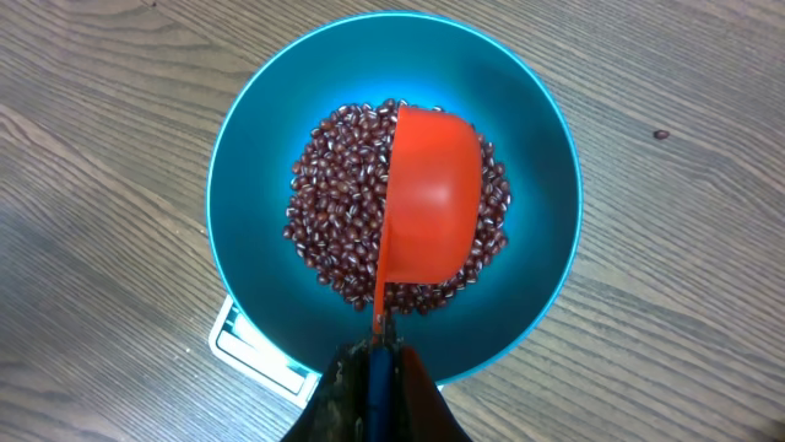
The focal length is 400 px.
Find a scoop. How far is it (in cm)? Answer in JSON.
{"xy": [428, 195], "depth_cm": 11.8}
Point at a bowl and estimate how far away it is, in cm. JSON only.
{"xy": [252, 140], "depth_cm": 20.0}
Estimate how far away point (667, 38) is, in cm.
26.1
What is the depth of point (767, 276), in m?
0.251
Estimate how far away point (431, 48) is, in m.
0.190
